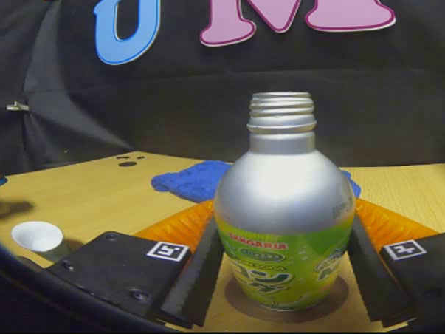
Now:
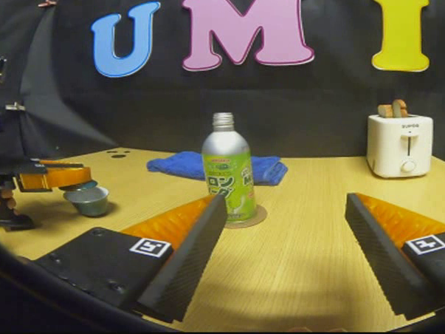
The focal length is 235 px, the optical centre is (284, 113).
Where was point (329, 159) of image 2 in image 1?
[411, 169]
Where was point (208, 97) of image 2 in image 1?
[238, 82]
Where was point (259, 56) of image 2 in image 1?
[312, 19]
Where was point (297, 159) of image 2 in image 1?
[364, 168]
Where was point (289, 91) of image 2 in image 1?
[359, 72]
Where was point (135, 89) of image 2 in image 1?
[143, 77]
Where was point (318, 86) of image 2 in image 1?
[400, 64]
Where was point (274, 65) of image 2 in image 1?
[337, 31]
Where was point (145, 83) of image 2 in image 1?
[155, 69]
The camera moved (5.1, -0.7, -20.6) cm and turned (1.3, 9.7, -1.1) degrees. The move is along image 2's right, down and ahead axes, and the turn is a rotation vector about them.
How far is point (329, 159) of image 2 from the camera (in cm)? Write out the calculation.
Same point in image 1: (411, 169)
Lens distortion: too large to triangulate
Depth ≈ 63.9 cm
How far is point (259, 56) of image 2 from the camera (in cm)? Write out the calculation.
Same point in image 1: (312, 19)
Lens distortion: too large to triangulate
Depth ≈ 59.6 cm
